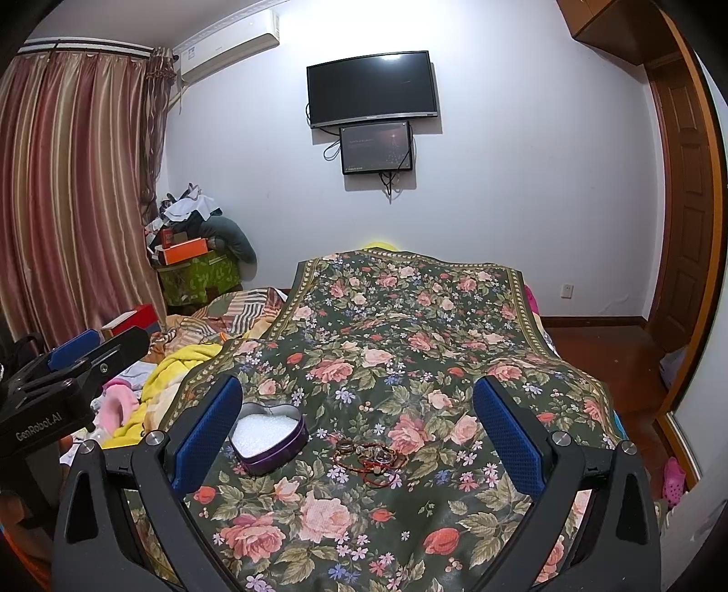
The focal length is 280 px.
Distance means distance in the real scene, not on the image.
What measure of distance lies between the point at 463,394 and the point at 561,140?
1707mm

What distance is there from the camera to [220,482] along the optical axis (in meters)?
0.24

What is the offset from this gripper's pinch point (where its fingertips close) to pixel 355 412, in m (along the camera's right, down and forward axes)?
(0.000, 0.108, 0.217)

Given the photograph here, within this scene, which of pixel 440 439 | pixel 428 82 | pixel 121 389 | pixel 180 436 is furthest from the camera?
pixel 428 82

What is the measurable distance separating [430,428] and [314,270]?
67.2cm

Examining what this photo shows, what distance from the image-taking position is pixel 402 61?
114.0 centimetres

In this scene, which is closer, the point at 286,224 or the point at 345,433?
the point at 345,433

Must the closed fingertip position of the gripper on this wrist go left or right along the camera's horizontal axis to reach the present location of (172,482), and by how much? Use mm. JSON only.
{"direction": "left", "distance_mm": 50}

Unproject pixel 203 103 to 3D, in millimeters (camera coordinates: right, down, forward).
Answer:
(-1155, -1510, 1522)

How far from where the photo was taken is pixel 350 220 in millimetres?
1659

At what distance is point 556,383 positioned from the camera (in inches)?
11.82

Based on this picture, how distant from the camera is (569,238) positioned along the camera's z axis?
1337 mm

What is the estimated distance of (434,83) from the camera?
117.5 centimetres

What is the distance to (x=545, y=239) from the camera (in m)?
1.39

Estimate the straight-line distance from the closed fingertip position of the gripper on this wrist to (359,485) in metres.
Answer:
0.20

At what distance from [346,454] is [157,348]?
0.85 metres

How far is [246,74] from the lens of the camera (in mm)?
1384

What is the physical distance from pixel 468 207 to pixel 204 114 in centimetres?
200.2

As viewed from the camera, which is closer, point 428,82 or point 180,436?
point 180,436

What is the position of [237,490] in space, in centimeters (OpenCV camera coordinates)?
(-12.8, 20.7, 23.7)

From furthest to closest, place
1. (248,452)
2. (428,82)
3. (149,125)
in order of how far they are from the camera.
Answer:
(149,125), (428,82), (248,452)

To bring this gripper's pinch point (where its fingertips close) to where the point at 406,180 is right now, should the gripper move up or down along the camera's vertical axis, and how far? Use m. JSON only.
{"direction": "up", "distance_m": 0.723}

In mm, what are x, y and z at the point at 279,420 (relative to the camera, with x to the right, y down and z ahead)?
(-96, 152, 329)

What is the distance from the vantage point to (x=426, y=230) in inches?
61.90

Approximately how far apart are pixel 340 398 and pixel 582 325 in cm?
197.6

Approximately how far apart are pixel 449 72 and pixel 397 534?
6.146 feet

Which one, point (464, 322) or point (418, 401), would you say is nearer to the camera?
point (418, 401)
